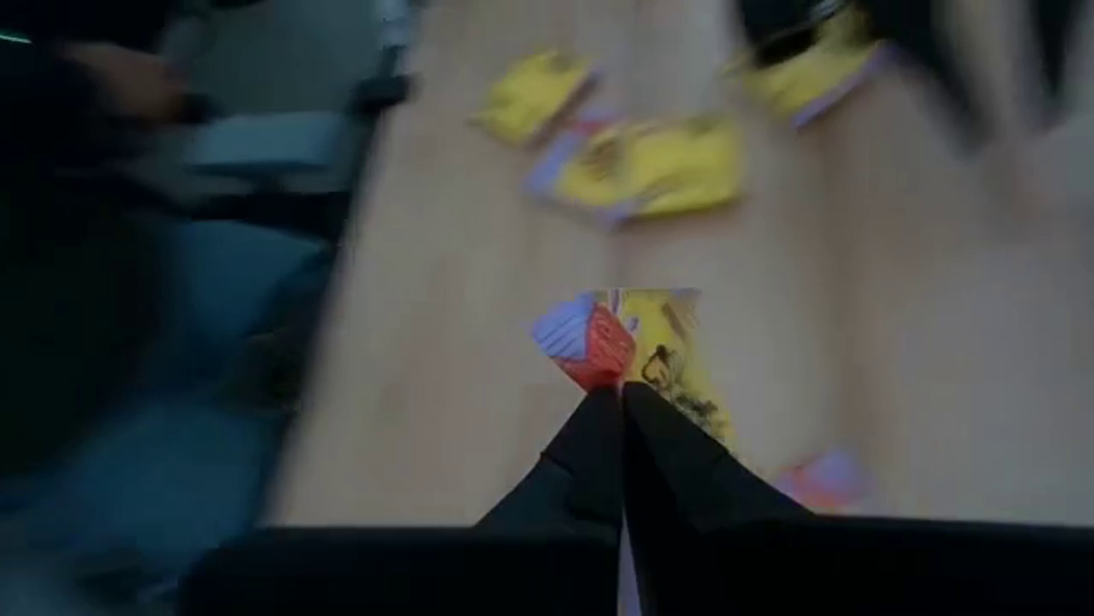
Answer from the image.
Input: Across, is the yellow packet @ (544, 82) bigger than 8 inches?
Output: No.
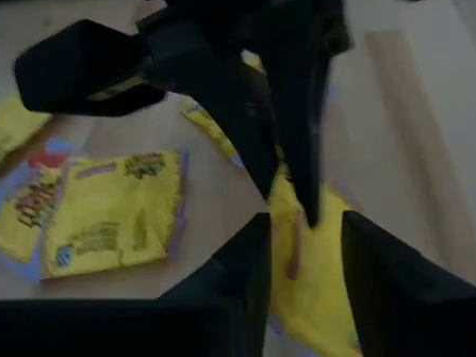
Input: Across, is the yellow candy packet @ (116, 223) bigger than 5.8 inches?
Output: No.
